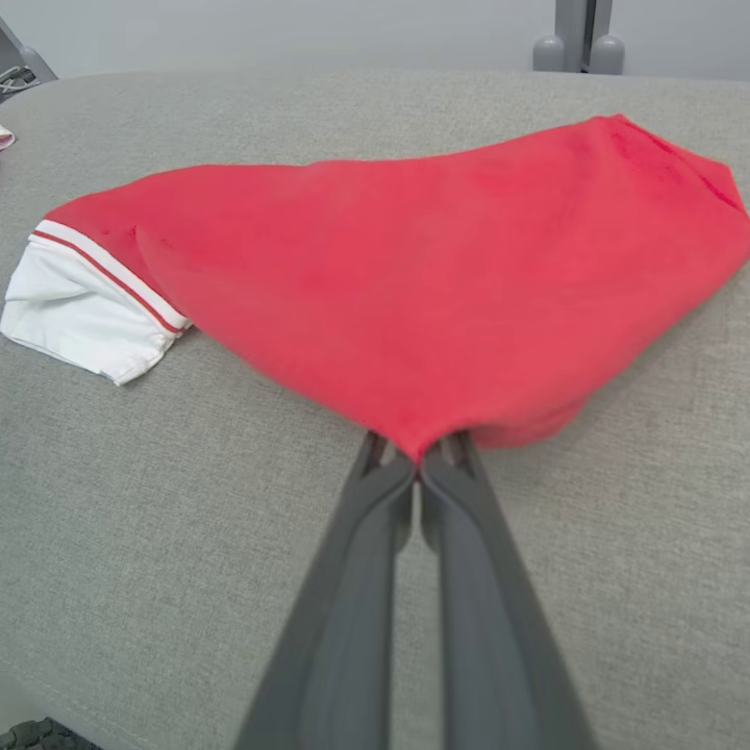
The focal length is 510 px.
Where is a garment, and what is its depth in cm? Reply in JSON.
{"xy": [441, 290], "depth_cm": 24.7}
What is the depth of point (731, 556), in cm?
20.5
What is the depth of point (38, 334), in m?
0.324
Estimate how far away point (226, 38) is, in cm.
77.5
